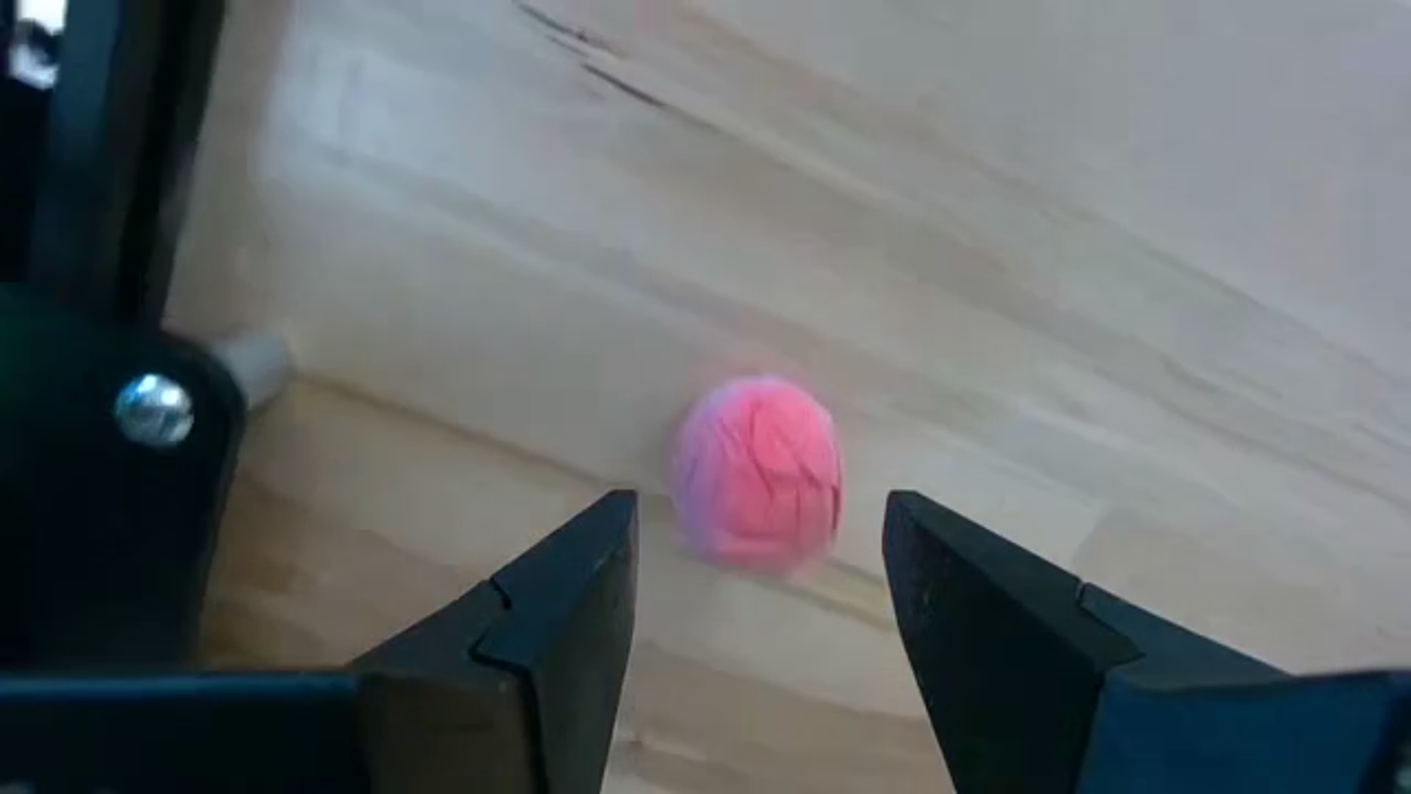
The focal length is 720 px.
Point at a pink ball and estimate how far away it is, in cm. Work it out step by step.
Position in the image: (757, 468)
Edge pixels: (756, 376), (756, 570)
Size in the image = 570 - 376 = 194 px
Actual size ≈ 3.1 cm
Depth = focal length · actual size / size in the image = 720 · 3.1 / 194 = 11.5 cm
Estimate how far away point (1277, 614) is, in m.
0.15
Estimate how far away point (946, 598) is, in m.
0.09
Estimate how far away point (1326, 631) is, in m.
0.16
